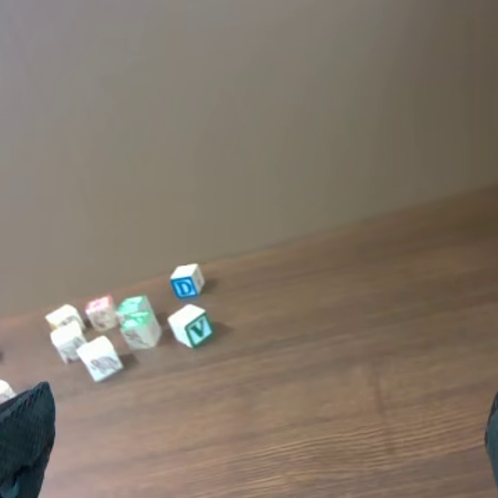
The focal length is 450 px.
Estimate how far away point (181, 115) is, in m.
0.551
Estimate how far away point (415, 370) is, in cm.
34.9
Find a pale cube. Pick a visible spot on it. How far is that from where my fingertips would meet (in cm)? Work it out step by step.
Where the fingertips would meet: at (270, 412), depth ≈ 9.5 cm
Pale cube: at (98, 354), depth ≈ 44.1 cm
Forward = object depth - fingertip depth = 44.1 - 9.5 = 34.6 cm
Right of the fingertips ≈ -17.0 cm
Down from the fingertips ≈ 7.1 cm
Straight-line distance = sqrt(forward^2 + right^2 + down^2) = sqrt(34.6^2 + (-17.0)^2 + 7.1^2) = 39.2 cm
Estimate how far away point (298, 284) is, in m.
0.516
